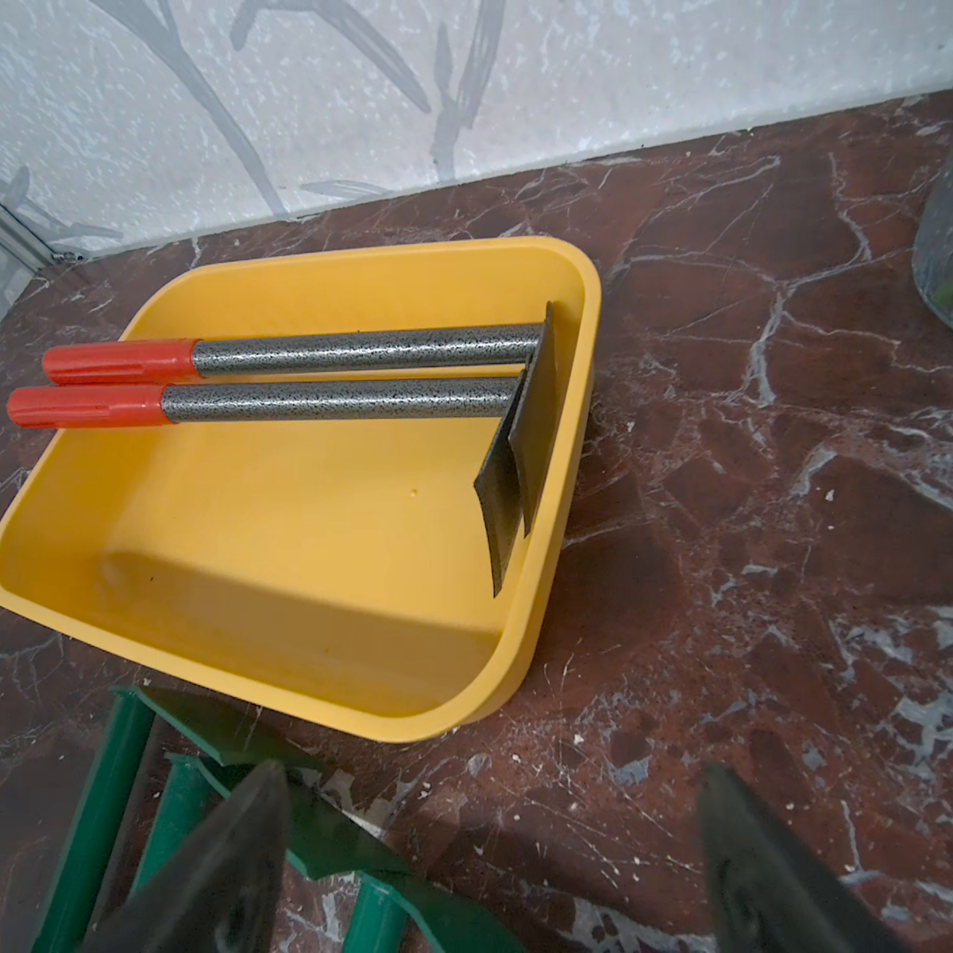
Question: If the gripper moved sideways into the red grip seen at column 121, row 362, which side of the gripper, left or right, would trail behind the contact, as the camera sees it?
Answer: right

Question: Which side of the red grip would you tap to send it away from the middle of the picture, right or left?
Answer: right

Question: When the shallow yellow plastic storage box seen at column 269, row 561 is dragged toward the photo's centre, which side of it trails, right or left?
Answer: left

